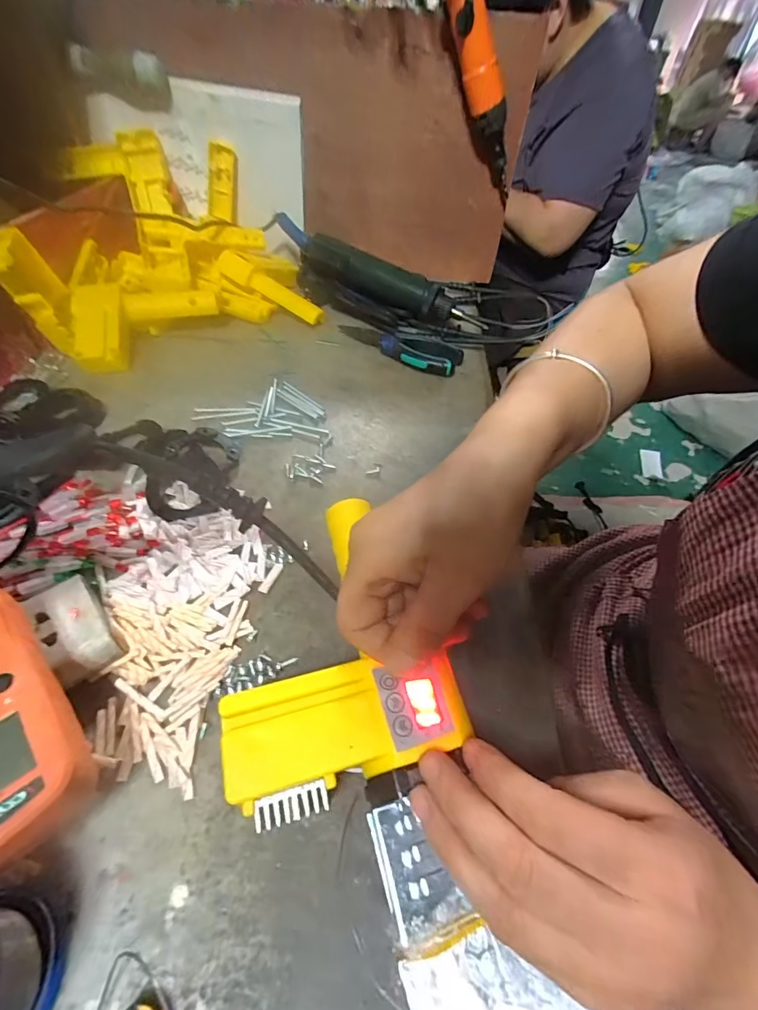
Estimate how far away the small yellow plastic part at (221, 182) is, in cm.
58.8
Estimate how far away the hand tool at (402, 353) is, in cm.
50.8
